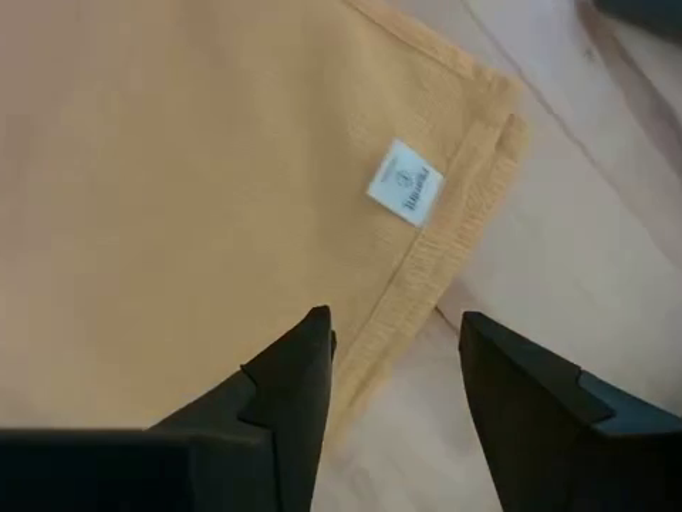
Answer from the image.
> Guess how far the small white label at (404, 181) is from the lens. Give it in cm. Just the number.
20.9
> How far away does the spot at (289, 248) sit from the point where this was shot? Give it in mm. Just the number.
207
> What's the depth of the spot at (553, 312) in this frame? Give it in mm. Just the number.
211
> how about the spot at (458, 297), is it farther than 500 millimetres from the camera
nope
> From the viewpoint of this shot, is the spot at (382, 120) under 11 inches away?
yep
